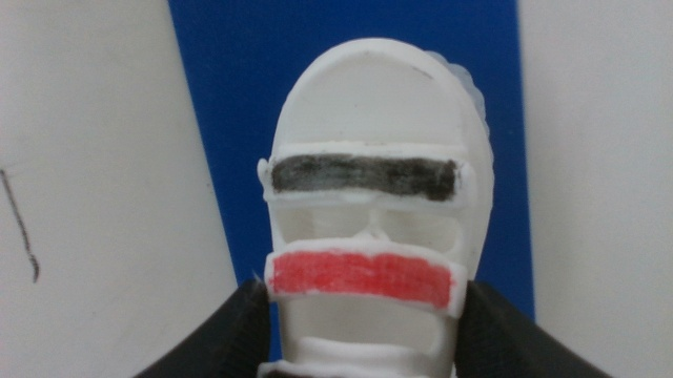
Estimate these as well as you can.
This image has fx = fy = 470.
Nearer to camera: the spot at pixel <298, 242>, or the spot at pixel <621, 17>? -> spot at pixel <298, 242>
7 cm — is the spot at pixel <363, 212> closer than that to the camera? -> No
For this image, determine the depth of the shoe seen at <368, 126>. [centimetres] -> 10.1
